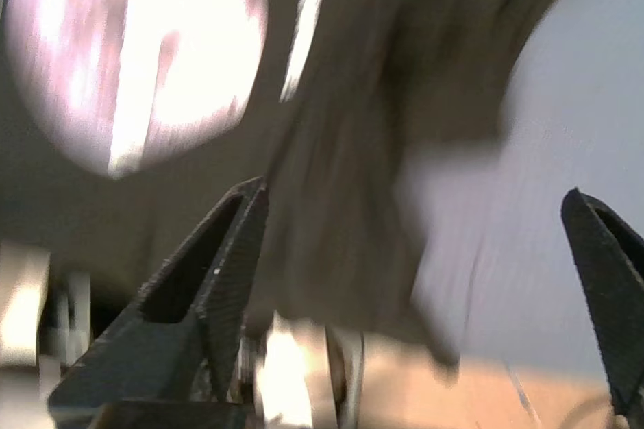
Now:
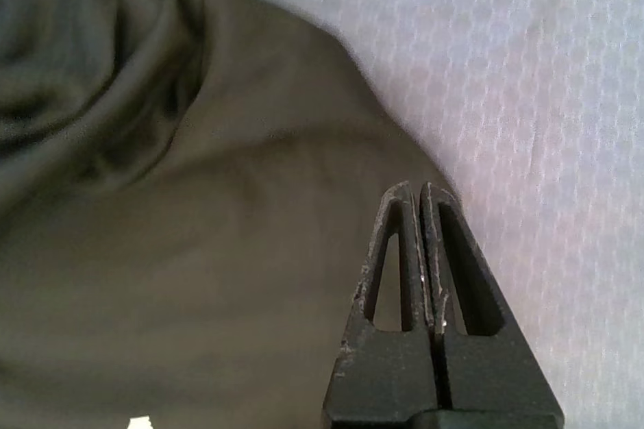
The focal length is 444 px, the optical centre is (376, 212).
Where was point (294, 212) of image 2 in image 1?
out of view
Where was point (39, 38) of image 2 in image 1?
out of view
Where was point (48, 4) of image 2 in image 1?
out of view
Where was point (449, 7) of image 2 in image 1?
out of view
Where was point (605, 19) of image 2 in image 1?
out of view
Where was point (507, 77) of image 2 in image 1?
out of view
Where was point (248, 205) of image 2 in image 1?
out of view
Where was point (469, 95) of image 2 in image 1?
out of view
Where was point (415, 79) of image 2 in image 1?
out of view
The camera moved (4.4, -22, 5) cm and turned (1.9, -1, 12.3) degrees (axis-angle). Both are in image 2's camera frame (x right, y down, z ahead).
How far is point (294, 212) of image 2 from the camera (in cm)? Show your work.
In image 1: out of view, so can't triangulate
Depth by eye ≈ 15.2 cm
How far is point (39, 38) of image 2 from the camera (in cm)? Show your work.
In image 1: out of view, so can't triangulate
Depth by eye ≈ 13.5 cm
